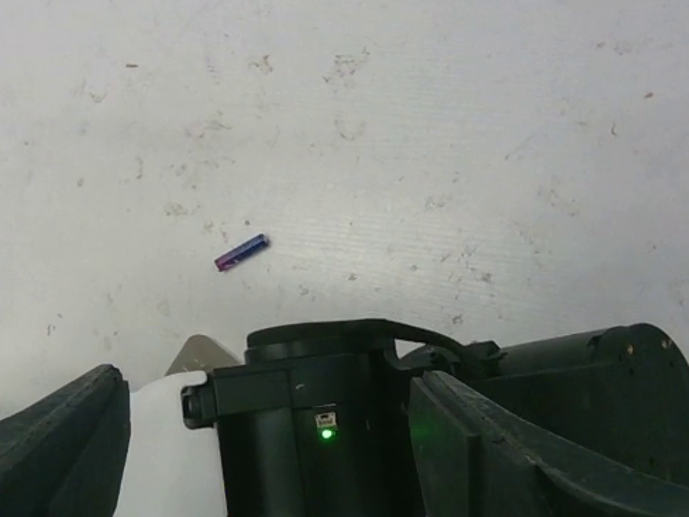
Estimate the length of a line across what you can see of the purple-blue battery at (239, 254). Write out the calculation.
Physical span: about 4.6 cm
Opposite edges: (216, 267), (269, 238)
Span in the image = sqrt((269 - 216)^2 + (267 - 238)^2) = 60 px
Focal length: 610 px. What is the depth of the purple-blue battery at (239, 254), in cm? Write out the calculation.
Depth = focal length * physical span / span in the image = 610 * 4.6 / 60 = 46.8 cm
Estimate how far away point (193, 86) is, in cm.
50.3
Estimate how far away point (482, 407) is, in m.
0.11
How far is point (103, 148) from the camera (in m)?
0.53
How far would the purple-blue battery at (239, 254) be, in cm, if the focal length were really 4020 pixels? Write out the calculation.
Depth = focal length * physical span / span in the image = 4020 * 4.6 / 60 = 308.2 cm
